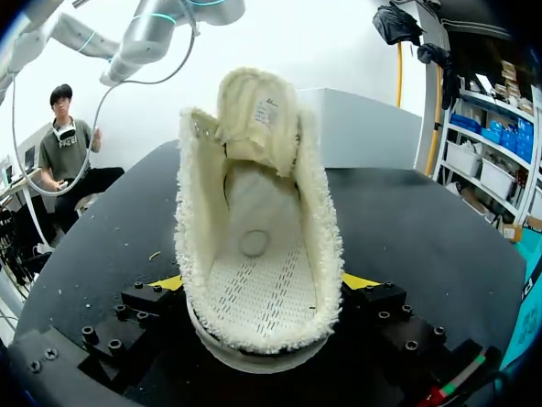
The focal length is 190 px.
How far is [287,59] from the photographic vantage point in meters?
1.179

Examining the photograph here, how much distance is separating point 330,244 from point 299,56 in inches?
63.41

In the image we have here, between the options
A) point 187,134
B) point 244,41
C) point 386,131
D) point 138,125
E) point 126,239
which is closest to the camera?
point 187,134

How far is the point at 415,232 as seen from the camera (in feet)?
0.552

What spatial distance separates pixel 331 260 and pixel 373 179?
27.9 centimetres

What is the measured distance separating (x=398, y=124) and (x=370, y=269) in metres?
0.347

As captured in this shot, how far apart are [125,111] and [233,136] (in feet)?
5.371

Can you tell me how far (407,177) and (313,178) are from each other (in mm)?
364

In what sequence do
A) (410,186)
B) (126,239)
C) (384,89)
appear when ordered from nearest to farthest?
(126,239) < (410,186) < (384,89)

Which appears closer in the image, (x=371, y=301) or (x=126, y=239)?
(x=371, y=301)

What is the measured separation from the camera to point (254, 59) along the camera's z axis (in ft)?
3.762

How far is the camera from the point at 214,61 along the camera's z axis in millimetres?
1107

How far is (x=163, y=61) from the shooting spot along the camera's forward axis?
39.68 inches

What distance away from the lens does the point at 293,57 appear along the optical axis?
1.176m

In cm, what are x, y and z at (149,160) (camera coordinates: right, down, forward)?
(-27.7, -9.9, 37.4)

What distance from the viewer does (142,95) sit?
3.586ft

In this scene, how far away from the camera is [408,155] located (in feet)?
1.199

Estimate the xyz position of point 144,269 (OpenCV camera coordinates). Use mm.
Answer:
(-95, 49, 117)

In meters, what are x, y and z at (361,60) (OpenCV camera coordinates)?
(0.796, -1.252, 1.204)

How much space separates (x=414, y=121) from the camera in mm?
321

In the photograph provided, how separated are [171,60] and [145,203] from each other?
4.858ft

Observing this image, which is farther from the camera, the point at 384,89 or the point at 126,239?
the point at 384,89

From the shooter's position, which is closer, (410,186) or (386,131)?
(410,186)
